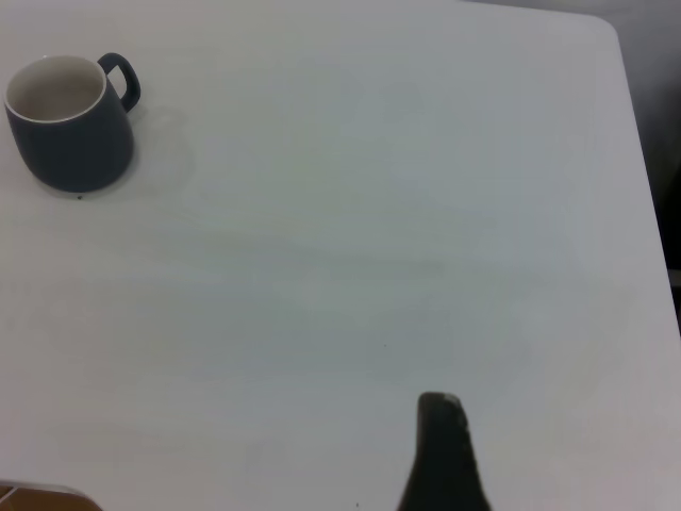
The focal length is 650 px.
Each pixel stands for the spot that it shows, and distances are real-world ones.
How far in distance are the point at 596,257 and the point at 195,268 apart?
1.141 ft

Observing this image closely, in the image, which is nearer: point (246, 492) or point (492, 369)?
point (246, 492)

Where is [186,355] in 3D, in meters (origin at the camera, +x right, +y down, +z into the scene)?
(-0.116, 0.074, 0.510)

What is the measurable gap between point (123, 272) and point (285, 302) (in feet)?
0.46

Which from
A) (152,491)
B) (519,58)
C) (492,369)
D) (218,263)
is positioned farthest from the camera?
(519,58)

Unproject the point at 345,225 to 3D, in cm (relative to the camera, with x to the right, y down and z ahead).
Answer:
(0.9, -3.2, 57.8)

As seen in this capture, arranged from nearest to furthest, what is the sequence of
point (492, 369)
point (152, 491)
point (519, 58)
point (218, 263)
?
point (152, 491) → point (492, 369) → point (218, 263) → point (519, 58)

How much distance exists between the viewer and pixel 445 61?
0.69m

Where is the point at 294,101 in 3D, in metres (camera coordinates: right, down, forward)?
(-0.041, -0.161, 0.654)

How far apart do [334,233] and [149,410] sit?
0.21 meters

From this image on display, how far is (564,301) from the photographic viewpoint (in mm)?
546

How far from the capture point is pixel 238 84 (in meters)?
0.66

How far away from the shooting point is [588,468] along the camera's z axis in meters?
0.47

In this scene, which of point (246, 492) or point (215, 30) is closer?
point (246, 492)

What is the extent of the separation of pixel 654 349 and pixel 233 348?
0.34 meters

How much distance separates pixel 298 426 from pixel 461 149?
31.2cm

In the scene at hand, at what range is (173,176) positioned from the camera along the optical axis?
23.61 inches

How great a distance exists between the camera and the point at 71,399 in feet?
1.60

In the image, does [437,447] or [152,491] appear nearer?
[437,447]

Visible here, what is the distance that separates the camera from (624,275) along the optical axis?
1.842ft

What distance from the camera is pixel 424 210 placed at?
0.59 meters

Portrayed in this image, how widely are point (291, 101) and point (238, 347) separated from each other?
271mm

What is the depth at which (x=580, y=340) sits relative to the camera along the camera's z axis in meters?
0.53
